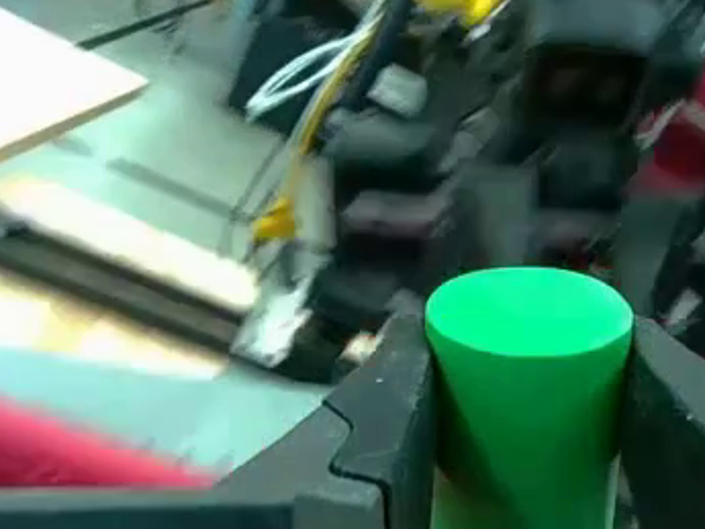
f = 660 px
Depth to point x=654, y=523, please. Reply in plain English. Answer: Somewhere near 80 millimeters.
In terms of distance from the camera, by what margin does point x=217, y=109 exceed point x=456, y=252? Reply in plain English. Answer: 3625 millimeters more distance.
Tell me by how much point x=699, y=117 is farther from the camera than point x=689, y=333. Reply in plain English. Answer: 1255 millimeters more distance.
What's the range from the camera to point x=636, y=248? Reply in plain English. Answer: Roughly 228 millimeters from the viewpoint.
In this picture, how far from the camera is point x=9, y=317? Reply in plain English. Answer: Maybe 652 millimeters.
